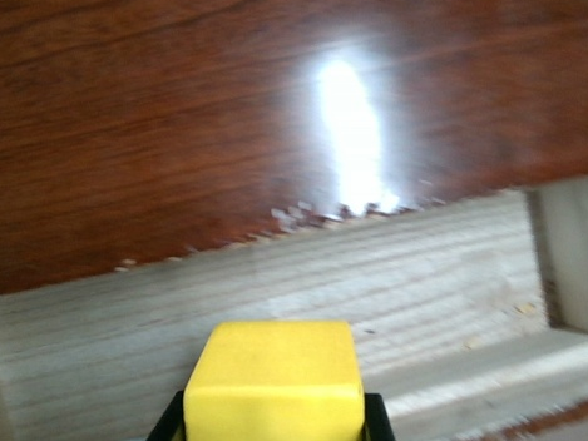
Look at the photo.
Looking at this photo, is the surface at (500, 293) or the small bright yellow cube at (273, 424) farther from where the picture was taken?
The surface at (500, 293)
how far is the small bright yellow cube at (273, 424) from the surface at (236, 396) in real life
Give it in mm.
About 13 mm
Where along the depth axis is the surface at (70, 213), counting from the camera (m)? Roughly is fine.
About 0.16 m
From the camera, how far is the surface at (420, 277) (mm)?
About 263 mm
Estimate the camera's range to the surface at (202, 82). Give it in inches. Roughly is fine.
About 7 in
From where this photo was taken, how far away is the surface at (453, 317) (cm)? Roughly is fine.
About 26 cm
